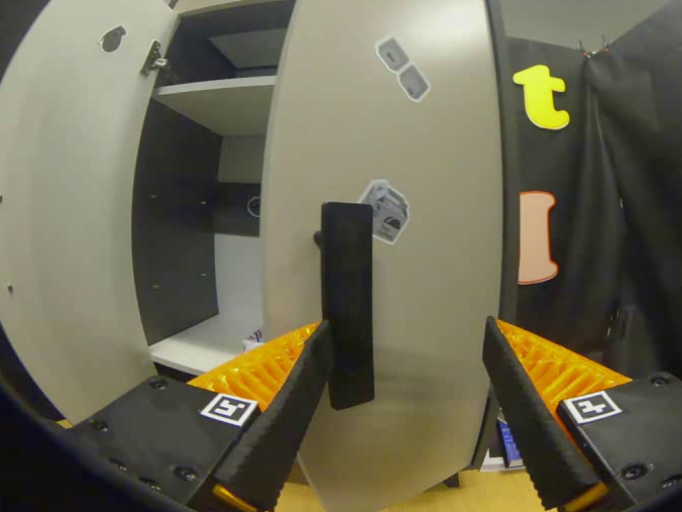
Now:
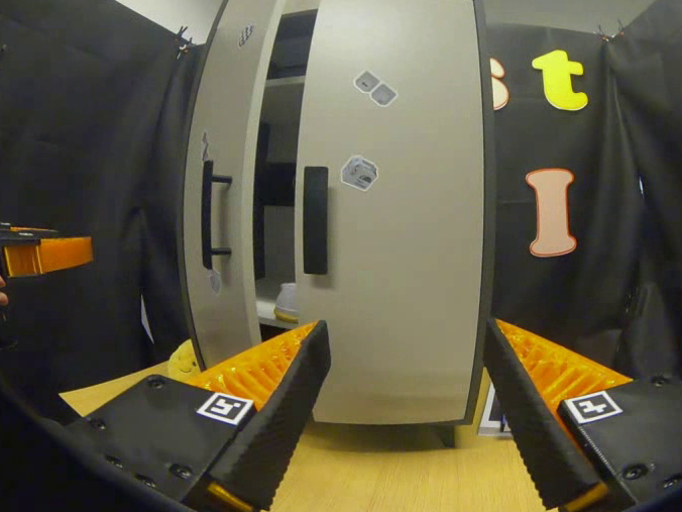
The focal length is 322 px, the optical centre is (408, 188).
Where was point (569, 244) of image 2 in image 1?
[550, 270]
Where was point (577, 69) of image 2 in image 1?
[559, 85]
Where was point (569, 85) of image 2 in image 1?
[551, 102]
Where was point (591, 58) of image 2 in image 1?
[572, 74]
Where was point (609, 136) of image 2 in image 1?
[590, 158]
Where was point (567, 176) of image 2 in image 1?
[548, 199]
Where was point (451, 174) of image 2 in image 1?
[471, 212]
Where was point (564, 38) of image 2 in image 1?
[546, 53]
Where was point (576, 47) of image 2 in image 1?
[558, 63]
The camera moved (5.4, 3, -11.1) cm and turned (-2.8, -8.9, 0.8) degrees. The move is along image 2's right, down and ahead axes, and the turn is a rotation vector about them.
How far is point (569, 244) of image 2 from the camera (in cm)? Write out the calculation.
In image 1: (550, 270)
Lens distortion: too large to triangulate
Depth by eye ≈ 98.5 cm
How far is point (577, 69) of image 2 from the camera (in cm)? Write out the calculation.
In image 1: (559, 85)
Lens distortion: too large to triangulate
Depth by eye ≈ 101.7 cm
